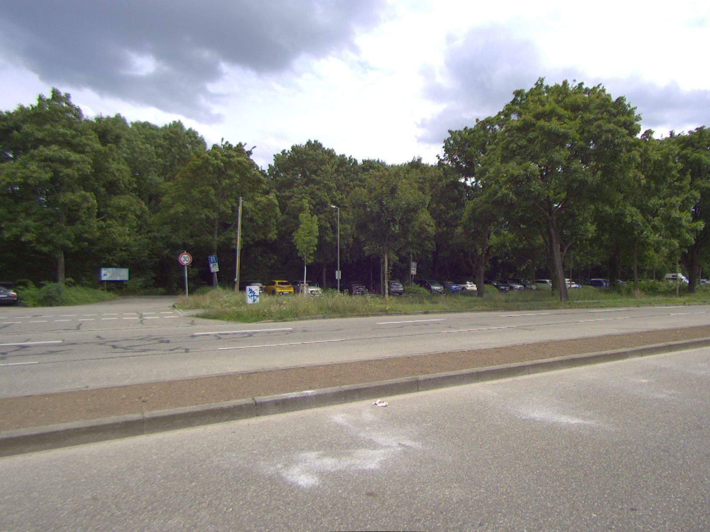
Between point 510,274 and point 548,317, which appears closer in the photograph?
point 548,317

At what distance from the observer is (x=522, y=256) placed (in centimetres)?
5714

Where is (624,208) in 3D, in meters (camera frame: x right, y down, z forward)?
(21.32, -4.42, 33.40)

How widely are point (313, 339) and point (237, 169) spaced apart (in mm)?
32395

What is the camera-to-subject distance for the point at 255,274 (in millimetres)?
43312

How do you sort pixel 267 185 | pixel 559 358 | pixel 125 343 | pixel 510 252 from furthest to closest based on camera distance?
pixel 510 252, pixel 267 185, pixel 125 343, pixel 559 358

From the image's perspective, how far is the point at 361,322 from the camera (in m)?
14.2

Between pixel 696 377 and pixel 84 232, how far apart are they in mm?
34091

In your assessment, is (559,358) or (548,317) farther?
(548,317)

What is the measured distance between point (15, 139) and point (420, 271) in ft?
128

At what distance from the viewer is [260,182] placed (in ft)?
131

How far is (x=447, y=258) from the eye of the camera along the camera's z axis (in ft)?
177

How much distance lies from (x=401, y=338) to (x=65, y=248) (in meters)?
36.3

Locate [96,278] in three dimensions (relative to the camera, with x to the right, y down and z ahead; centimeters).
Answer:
(-2140, 100, 3764)

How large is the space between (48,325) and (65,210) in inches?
846

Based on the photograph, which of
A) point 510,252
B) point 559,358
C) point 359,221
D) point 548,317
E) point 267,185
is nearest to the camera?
point 559,358

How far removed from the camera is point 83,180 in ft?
106

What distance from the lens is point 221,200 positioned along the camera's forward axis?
3582 cm

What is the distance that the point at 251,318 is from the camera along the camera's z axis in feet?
55.3

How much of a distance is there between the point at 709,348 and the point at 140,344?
38.3 feet

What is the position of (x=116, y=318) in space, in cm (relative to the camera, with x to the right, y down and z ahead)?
(-850, 183, 1618)

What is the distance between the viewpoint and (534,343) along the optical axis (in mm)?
7952

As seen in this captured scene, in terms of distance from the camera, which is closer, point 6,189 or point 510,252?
point 6,189
